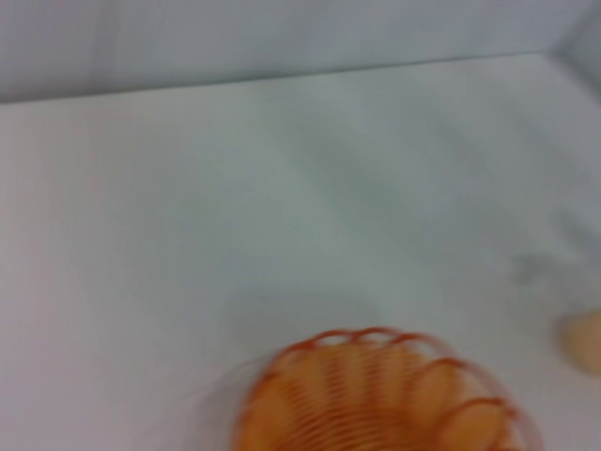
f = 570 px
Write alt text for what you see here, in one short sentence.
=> A blurry view of an orange woven basket on a white surface, with a pale beige object at the right edge.
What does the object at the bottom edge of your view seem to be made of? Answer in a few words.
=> Woven wicker or plastic strands
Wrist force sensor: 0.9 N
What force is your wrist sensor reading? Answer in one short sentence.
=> My wrist force sensor reads 0.9 N.
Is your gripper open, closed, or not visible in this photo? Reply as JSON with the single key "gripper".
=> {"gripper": "not visible"}
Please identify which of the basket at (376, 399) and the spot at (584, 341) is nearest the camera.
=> basket
